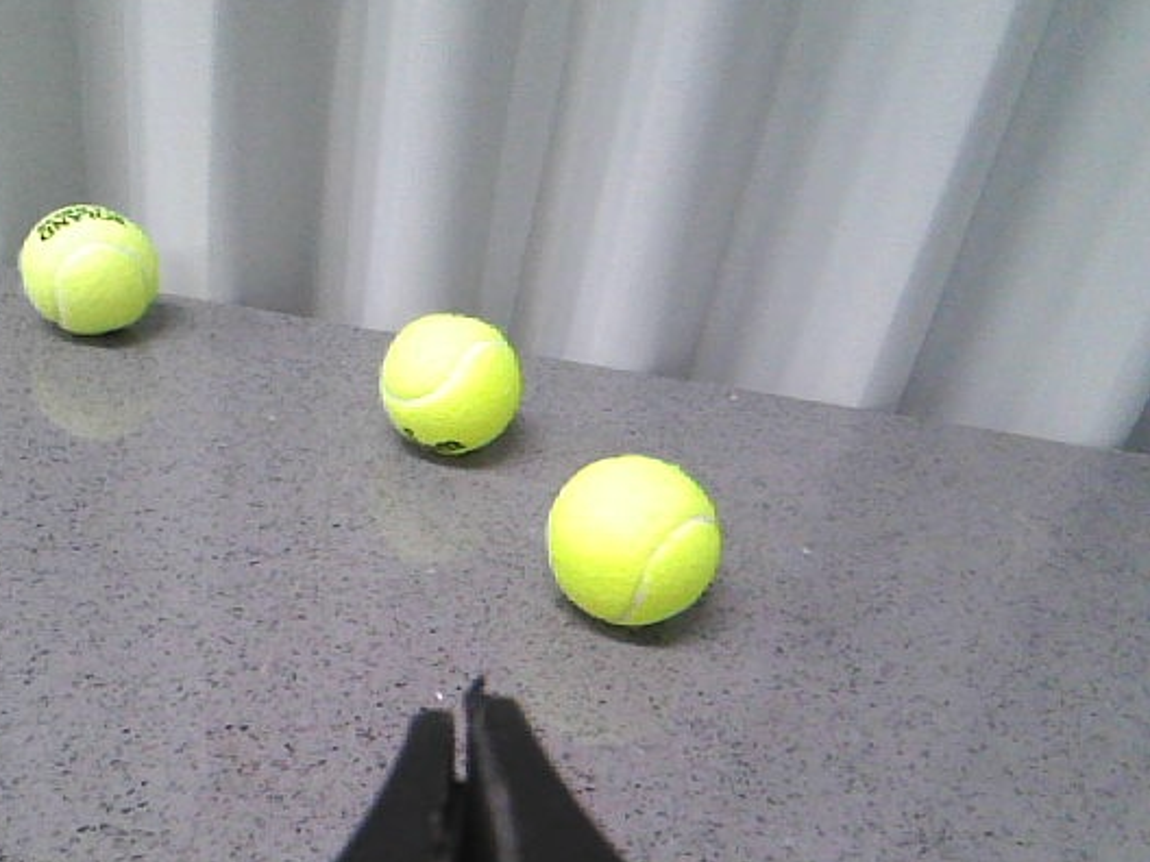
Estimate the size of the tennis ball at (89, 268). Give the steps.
Real span ≈ 6.5 cm
Opposite edges: (89, 205), (89, 334)
Span in the image = 334 − 205 = 129 px
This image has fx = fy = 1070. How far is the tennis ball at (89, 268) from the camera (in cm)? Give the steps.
Depth = focal length × real span ÷ span in the image = 1070 × 6.5 ÷ 129 = 53.9 cm
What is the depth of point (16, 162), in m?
0.632
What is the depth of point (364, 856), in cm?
8.3
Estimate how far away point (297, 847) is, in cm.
31.9
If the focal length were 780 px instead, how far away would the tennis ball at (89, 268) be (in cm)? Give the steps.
Depth = focal length × real span ÷ span in the image = 780 × 6.5 ÷ 129 = 39.3 cm
